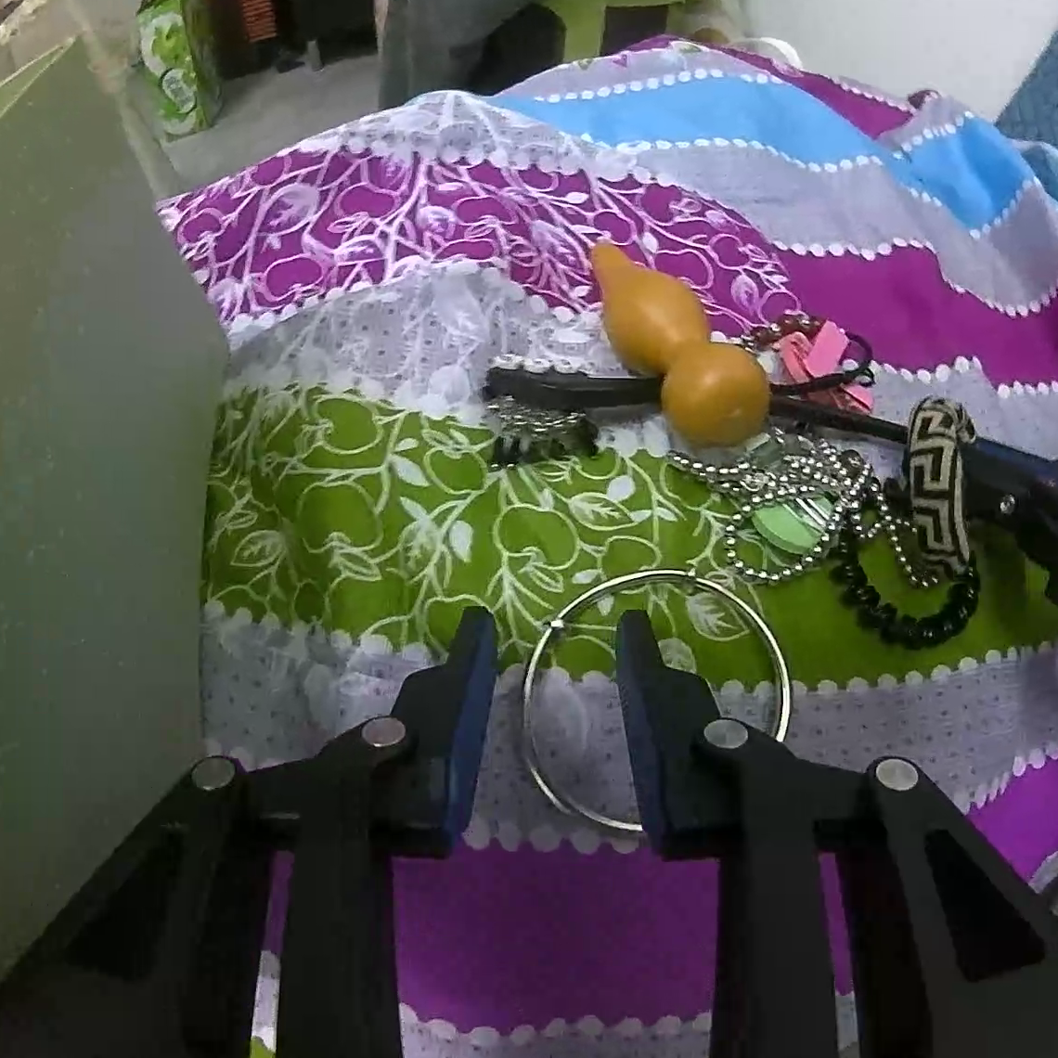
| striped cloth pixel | (754, 299) |
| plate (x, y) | no plate in view |
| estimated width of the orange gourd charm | 24 mm |
